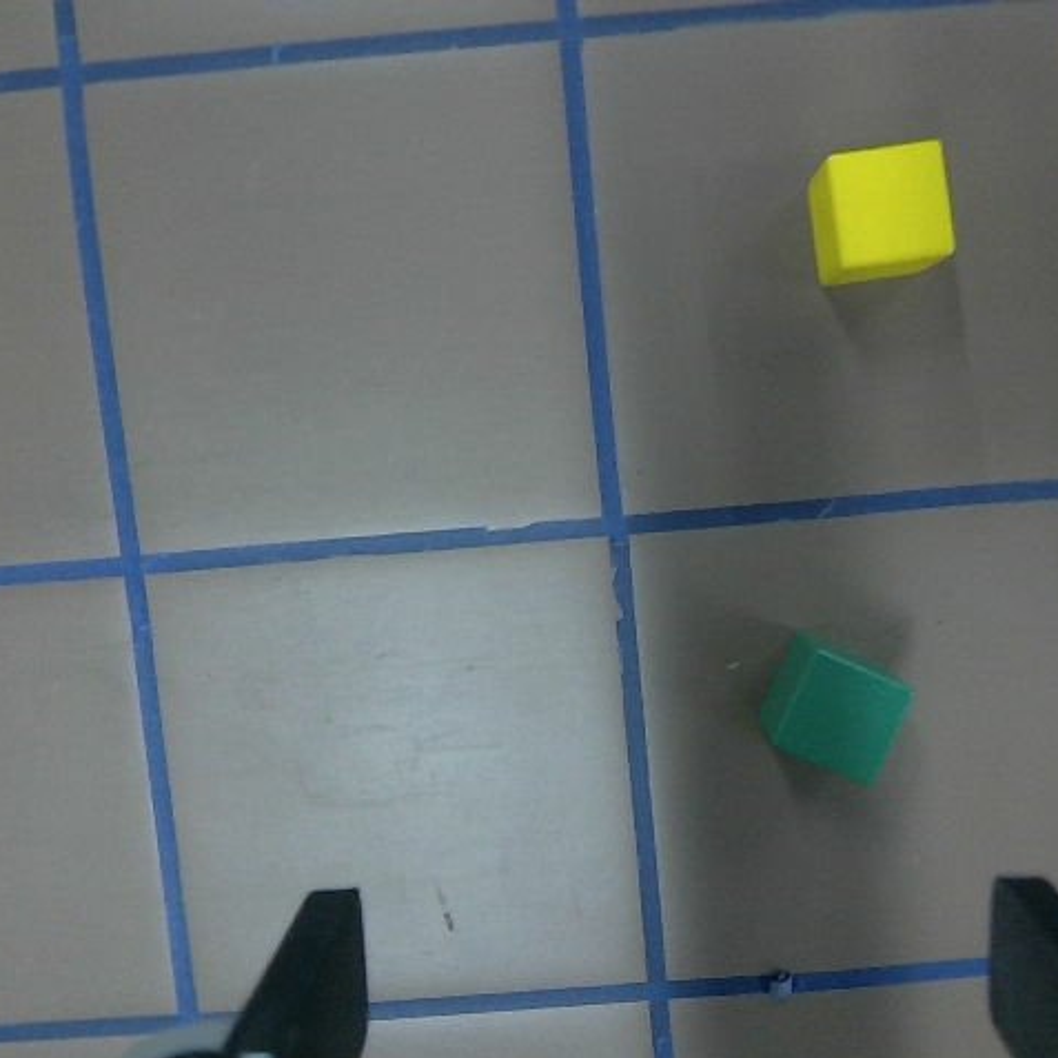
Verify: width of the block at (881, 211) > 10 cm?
no
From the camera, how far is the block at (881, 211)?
I'd say 43.9 cm.
